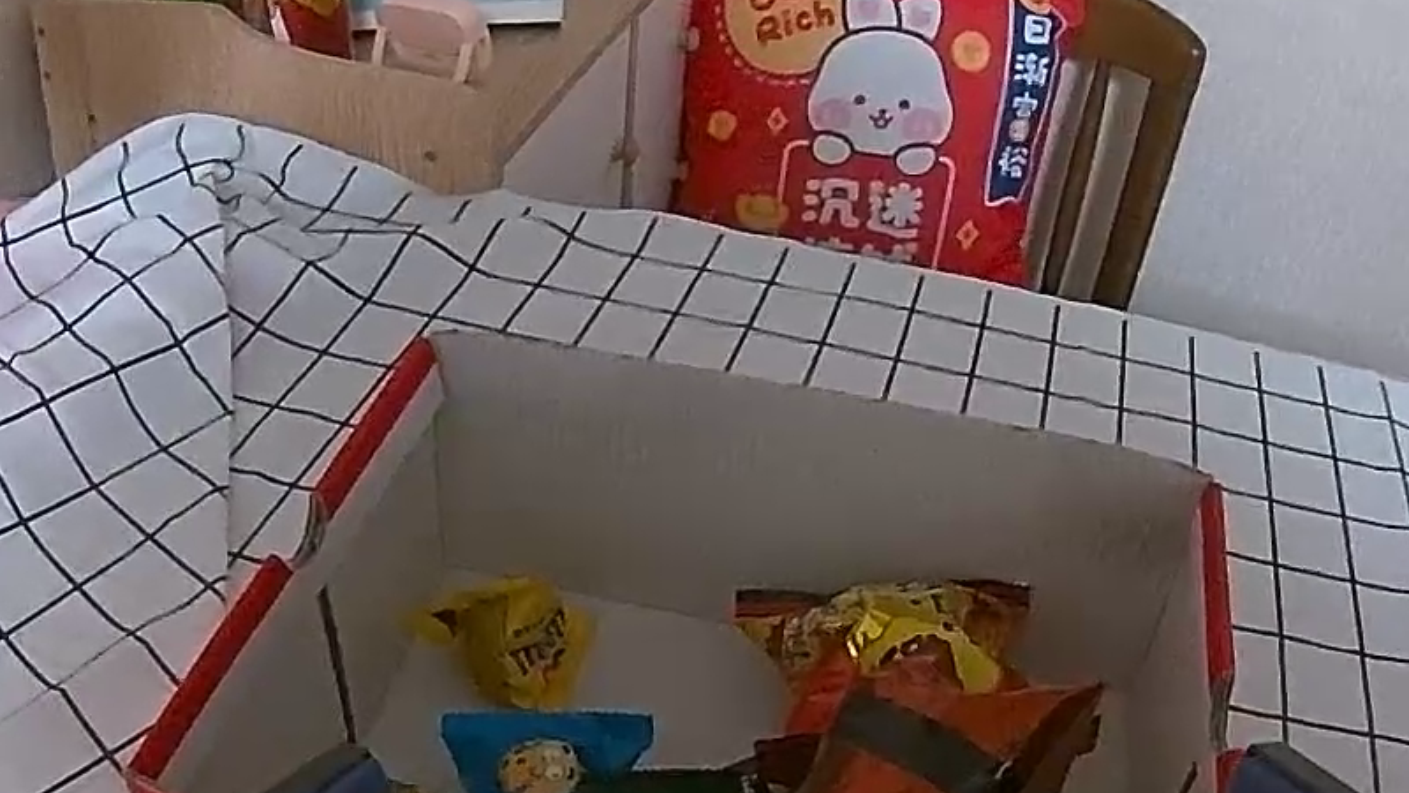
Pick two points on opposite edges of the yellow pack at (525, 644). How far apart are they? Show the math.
True span ≈ 5.9 cm
Edge pixels: (430, 644), (590, 644)
Span in pixels = 590 − 430 = 160 px
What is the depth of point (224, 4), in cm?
73.3
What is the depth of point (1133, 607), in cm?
46.0
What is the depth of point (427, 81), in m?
0.712
